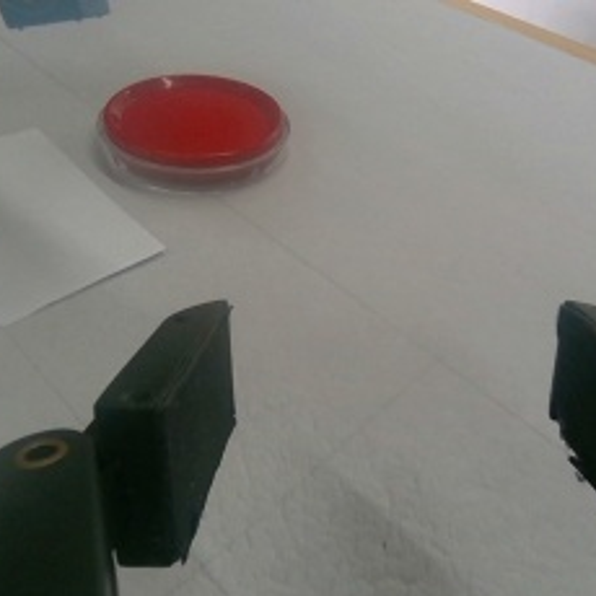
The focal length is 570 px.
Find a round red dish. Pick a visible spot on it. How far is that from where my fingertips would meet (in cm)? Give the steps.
Where the fingertips would meet: at (388, 343), depth ≈ 11.2 cm
Round red dish: at (193, 128), depth ≈ 23.6 cm
Forward = object depth − fingertip depth = 23.6 − 11.2 = 12.4 cm
Right of the fingertips ≈ -7.2 cm
Down from the fingertips ≈ -8.3 cm
Total distance = √(forward² + right² + down²) = √(12.4² + (-7.2)² + (-8.3)²) = 16.6 cm
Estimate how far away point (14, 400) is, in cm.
15.1
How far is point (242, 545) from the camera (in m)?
0.131
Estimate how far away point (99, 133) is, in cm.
23.0
